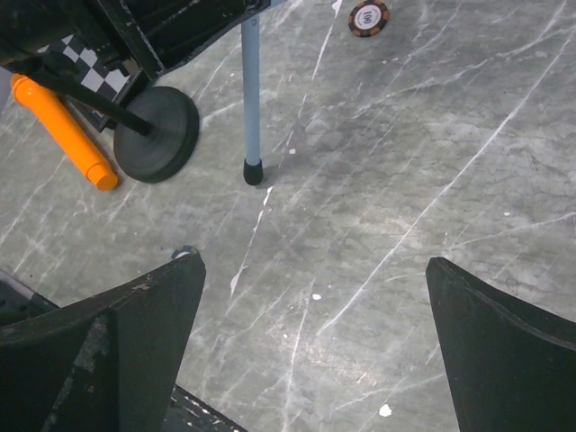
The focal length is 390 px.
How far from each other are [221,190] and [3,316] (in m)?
0.288

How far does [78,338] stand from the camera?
3.19 inches

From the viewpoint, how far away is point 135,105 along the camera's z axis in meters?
0.476

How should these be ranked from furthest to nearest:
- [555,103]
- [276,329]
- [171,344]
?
1. [276,329]
2. [555,103]
3. [171,344]

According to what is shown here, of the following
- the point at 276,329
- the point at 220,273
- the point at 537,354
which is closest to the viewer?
the point at 537,354

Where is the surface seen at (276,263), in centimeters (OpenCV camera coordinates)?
(-1.0, 4.4, 37.1)

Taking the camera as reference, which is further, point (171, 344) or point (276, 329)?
point (276, 329)

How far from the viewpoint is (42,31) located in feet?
0.681

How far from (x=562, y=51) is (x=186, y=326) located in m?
0.341

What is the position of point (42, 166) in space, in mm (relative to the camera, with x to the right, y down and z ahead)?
(-332, -67, 564)

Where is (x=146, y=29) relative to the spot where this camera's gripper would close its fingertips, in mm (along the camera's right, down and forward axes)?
(-85, -118, 67)

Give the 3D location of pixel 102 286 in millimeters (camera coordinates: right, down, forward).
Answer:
(-211, 81, 468)

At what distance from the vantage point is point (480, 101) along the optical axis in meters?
0.312

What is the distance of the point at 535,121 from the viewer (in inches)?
11.39

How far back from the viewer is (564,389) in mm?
58

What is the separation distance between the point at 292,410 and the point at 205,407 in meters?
0.090

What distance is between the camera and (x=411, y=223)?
319 mm

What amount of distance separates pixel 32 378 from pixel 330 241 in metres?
0.292

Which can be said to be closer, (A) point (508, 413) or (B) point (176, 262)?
(A) point (508, 413)

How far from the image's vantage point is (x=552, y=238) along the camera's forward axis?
0.269m

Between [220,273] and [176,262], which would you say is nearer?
[176,262]

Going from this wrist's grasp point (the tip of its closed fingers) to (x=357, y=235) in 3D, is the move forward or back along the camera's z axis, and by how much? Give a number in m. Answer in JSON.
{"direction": "forward", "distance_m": 0.190}

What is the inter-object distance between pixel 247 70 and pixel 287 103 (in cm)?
10.0

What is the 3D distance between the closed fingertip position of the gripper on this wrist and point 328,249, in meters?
0.202

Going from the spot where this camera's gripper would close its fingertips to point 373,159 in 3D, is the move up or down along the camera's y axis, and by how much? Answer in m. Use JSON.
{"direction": "up", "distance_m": 0.069}

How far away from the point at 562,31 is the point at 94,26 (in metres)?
0.335

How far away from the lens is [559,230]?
268mm
